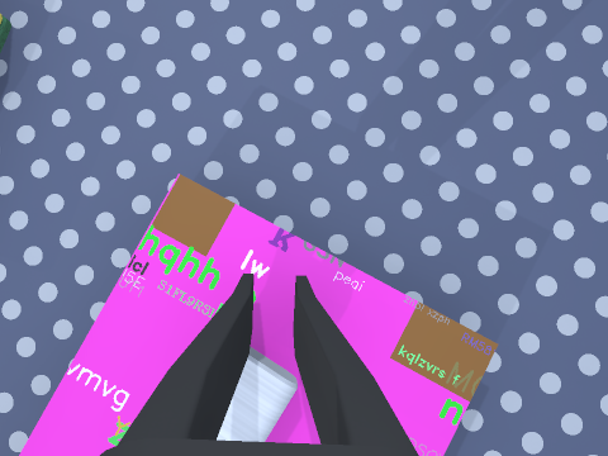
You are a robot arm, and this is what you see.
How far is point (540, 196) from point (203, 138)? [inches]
6
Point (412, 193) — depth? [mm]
211
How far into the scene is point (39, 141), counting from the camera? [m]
0.21
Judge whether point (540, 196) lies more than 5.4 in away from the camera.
Yep
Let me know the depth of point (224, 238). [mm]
185
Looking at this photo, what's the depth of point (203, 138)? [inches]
8
